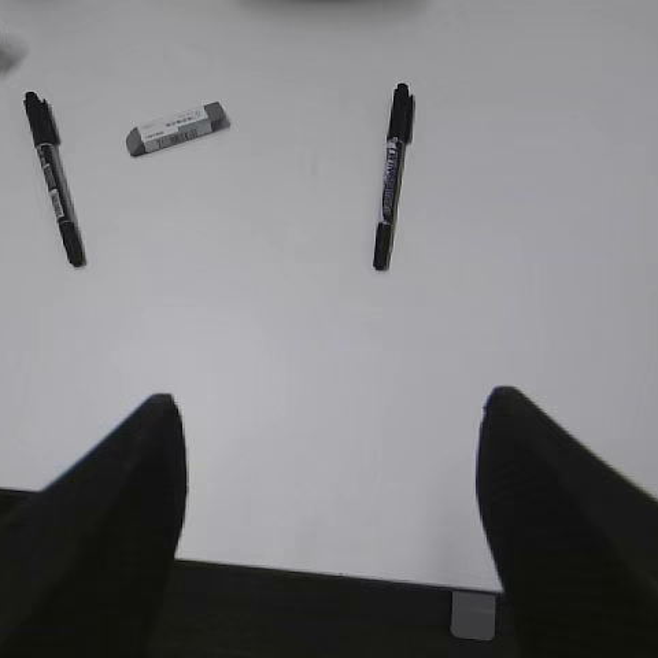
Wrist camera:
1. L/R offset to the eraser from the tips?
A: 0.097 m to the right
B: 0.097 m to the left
B
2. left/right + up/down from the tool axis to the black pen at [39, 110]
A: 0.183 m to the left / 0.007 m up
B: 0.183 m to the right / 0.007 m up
A
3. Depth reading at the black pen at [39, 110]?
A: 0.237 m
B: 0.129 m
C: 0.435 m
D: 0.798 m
C
